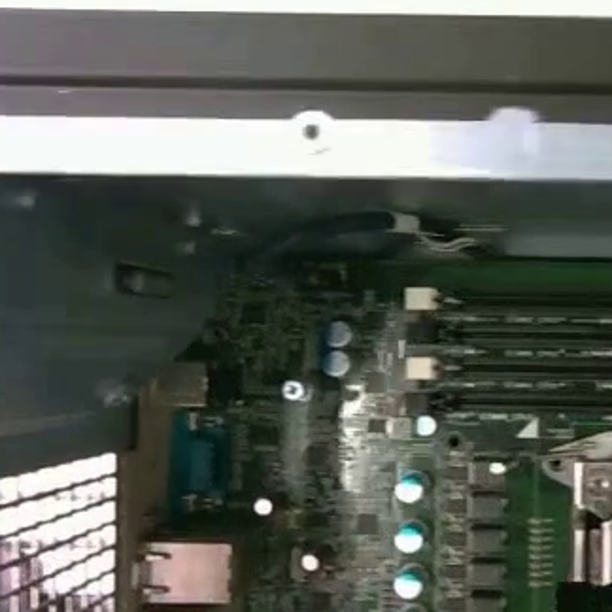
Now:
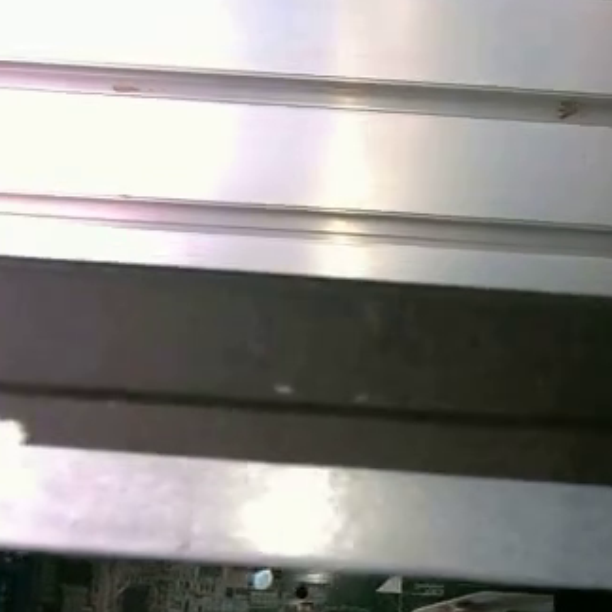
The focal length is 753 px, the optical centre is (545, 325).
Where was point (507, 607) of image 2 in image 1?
out of view
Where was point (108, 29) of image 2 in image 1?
out of view
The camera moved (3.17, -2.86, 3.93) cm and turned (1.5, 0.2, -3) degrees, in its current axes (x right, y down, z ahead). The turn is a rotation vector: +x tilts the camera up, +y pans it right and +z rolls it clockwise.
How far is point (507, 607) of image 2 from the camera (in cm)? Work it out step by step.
In image 1: out of view, so can't triangulate
Depth ≈ 19.2 cm
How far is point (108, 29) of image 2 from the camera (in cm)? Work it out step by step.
In image 1: out of view, so can't triangulate
Depth ≈ 22.6 cm
